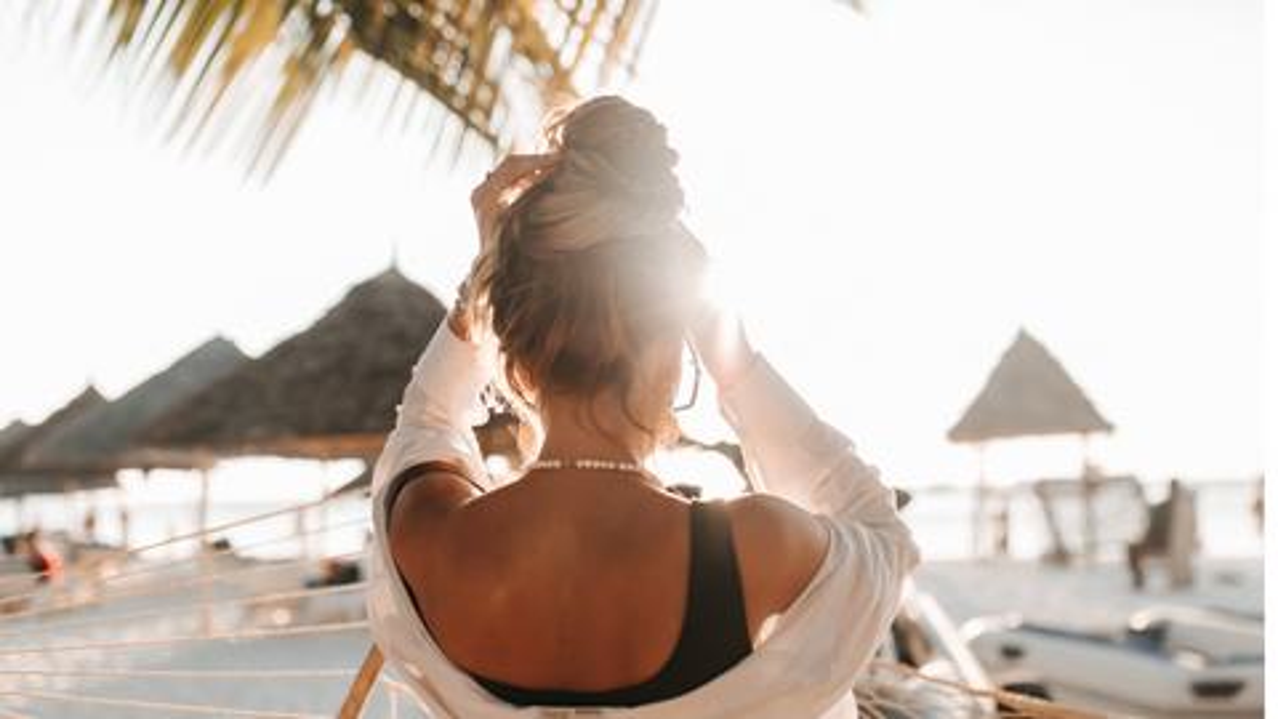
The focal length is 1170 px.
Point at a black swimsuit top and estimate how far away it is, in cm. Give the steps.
Location: (698, 629)
Edge pixels: (424, 624), (744, 613)
Span in pixels = √((744 − 424)² + (624 − 613)²) = 320 px
Physical span ≈ 33.1 cm
Depth = focal length × physical span / span in pixels = 1170 × 33.1 / 320 = 121.0 cm
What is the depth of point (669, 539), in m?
1.21
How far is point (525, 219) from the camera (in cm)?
127.6
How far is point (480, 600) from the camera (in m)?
1.24
